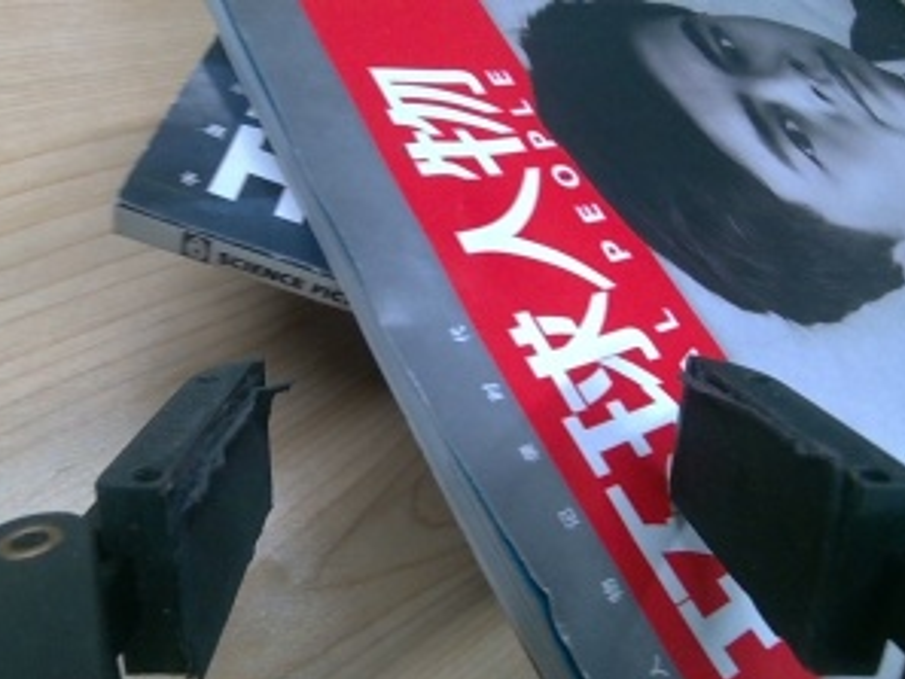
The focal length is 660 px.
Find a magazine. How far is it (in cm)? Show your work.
Position in the image: (205, 205)
Opposite edges: (144, 240), (281, 173)
Apparent size = sqrt((281 - 144)**2 + (240 - 173)**2) = 153 px
True size ~ 2.7 cm
Distance from the camera = focal length * true size / apparent size = 660 * 2.7 / 153 = 11.6 cm
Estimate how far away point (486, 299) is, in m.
0.112
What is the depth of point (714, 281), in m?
0.128
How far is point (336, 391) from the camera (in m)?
0.167
